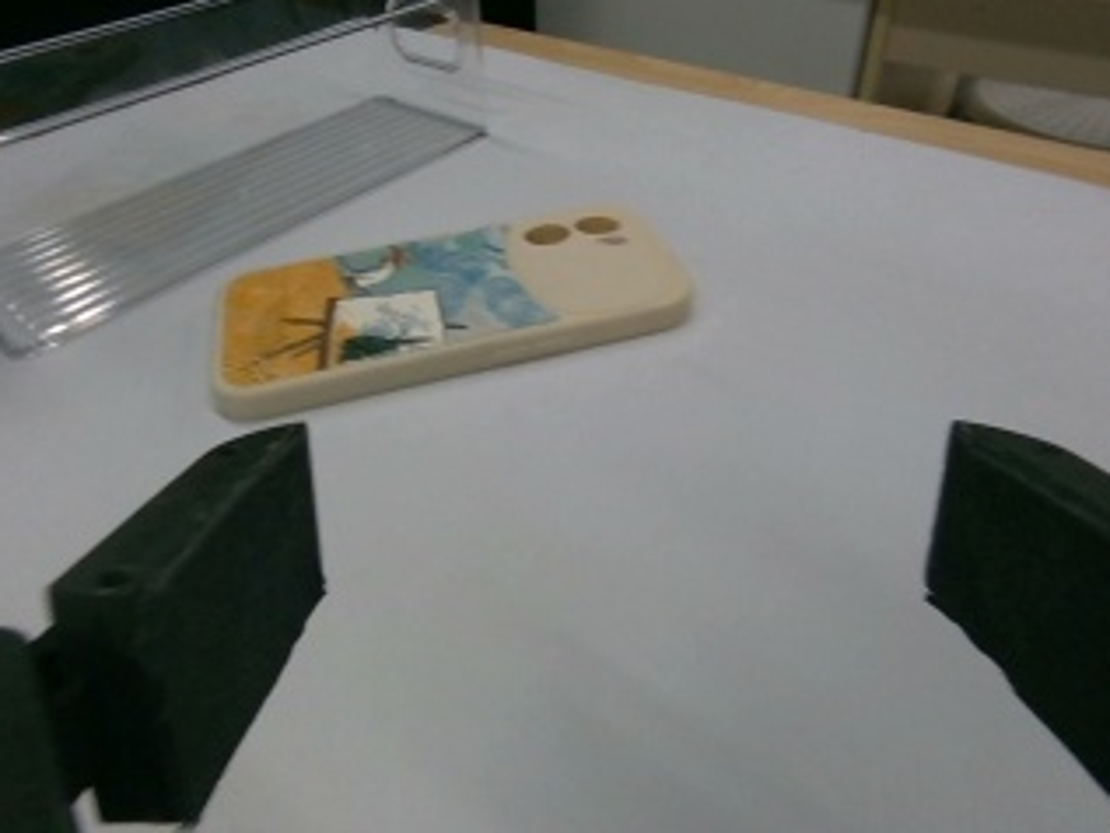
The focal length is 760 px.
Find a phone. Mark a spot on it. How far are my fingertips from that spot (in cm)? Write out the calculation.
Where the fingertips would meet: pixel (618, 456), depth: about 11.2 cm
Phone: pixel (344, 327), depth: about 26.2 cm
Ahead = object depth - fingertip depth = 26.2 - 11.2 = 15.0 cm
Right of the fingertips: about -8.2 cm
Down from the fingertips: about -3.6 cm
Straight-line distance = sqrt(ahead^2 + right^2 + down^2) = sqrt(15.0^2 + (-8.2)^2 + (-3.6)^2) = 17.5 cm
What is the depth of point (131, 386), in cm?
26.4
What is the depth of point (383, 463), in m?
0.230
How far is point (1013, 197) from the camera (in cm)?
33.2
